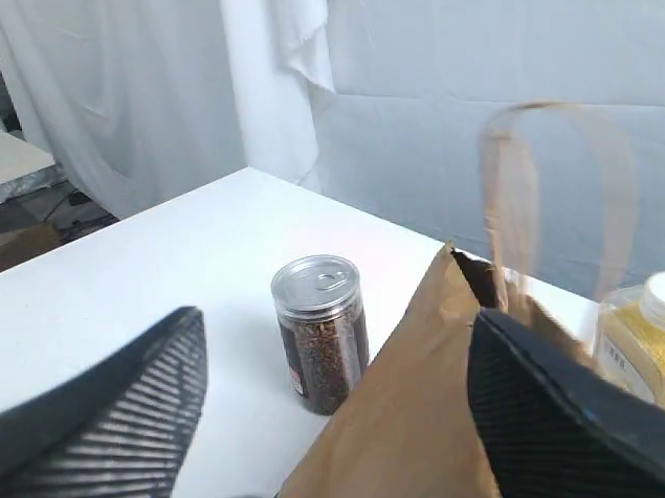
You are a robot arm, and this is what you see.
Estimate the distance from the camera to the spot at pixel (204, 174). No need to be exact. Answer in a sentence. From the viewpoint of this photo, the spot at pixel (204, 174) is 1.56m away.
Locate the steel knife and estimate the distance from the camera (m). The camera can't see the steel knife from here.
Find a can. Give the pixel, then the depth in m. (323, 332), 0.40m
